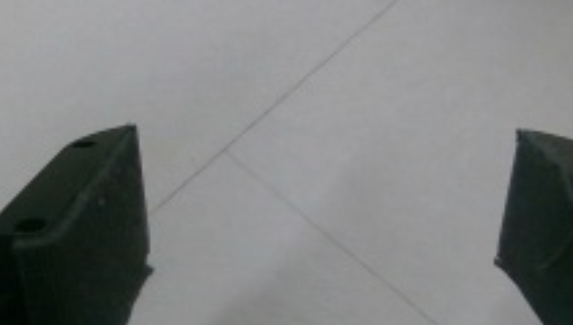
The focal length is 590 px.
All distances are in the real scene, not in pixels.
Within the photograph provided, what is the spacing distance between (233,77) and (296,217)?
49 millimetres

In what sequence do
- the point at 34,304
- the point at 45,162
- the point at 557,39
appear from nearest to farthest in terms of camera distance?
1. the point at 34,304
2. the point at 45,162
3. the point at 557,39

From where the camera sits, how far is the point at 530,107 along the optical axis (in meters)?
0.172

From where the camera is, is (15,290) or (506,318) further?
(506,318)

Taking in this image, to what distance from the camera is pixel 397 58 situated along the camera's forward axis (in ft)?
0.596

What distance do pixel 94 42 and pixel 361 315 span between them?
11.5 centimetres

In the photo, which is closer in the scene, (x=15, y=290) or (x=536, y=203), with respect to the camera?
(x=15, y=290)

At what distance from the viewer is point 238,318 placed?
14.0 centimetres

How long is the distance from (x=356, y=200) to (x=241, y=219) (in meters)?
0.031

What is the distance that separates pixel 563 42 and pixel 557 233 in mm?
111

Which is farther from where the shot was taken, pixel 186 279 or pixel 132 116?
pixel 132 116

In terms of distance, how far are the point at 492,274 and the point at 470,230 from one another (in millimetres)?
13

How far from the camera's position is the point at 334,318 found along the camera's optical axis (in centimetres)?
14.0

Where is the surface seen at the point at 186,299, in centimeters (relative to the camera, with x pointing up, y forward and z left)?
(-3.3, 14.2, 2.4)

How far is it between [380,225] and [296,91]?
0.048 meters

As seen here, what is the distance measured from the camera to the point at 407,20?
0.190m

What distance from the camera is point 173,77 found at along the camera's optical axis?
7.00 inches

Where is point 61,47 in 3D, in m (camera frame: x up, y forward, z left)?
(0.034, 0.184, 0.068)

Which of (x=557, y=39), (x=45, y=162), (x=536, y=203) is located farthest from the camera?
(x=557, y=39)

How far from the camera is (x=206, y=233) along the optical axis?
151 mm

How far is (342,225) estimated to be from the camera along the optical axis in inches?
6.01

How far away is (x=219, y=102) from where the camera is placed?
0.173 metres

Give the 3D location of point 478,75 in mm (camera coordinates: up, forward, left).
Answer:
(25, 178, -57)
